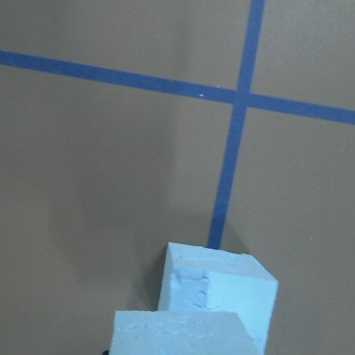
What is the Euclidean distance between pixel [49, 111] and pixel [194, 151] in cm?

Going straight from pixel [49, 111] to pixel [194, 151] covers 10.6 centimetres.

Which would the camera see as farther away: the held blue block at [177, 337] or pixel [144, 306]?

For the held blue block at [177, 337] versus pixel [144, 306], the deeper object is pixel [144, 306].

Camera distance of pixel [194, 151] in cm?

Pixel [194, 151] sits 25.2 centimetres from the camera.

Distance from pixel [318, 325] to the held blue block at [177, 337] in cm?

Between the held blue block at [177, 337] and pixel [318, 325], the distance is 17.1 centimetres.

